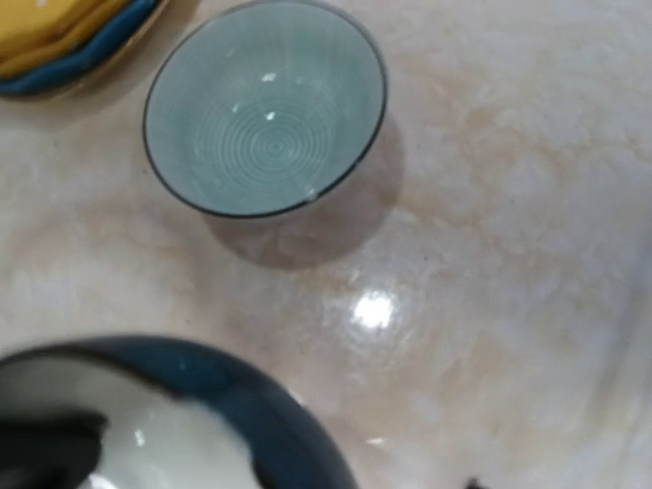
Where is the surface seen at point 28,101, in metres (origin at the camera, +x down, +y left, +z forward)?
(-0.091, 0.187, 0.299)

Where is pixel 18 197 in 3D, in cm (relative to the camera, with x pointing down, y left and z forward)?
(-3.1, 19.5, 30.7)

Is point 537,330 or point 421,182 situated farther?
point 421,182

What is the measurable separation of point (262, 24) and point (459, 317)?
17.0 cm

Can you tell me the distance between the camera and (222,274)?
266 millimetres

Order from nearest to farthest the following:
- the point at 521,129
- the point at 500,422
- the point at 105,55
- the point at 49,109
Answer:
the point at 500,422 → the point at 521,129 → the point at 105,55 → the point at 49,109

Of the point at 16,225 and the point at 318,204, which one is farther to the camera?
the point at 16,225

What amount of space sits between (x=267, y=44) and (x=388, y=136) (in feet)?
0.258

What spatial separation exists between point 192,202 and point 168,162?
0.030m

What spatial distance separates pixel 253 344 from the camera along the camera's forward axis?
253mm

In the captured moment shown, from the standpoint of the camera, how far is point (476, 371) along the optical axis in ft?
0.757

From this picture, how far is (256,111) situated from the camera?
27.2cm

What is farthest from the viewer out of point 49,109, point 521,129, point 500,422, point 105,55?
point 49,109

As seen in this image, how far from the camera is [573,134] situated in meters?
0.251

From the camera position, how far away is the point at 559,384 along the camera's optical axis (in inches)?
8.73

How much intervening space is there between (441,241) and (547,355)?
0.074 meters

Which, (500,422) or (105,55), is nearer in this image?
(500,422)

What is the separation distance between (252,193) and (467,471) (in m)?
0.166

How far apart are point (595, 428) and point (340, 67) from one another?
0.677 feet

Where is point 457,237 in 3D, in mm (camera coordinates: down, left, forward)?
(-3, -67, 249)

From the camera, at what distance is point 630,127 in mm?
247

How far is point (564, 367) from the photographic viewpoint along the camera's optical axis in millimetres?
223

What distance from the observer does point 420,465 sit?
0.734 feet
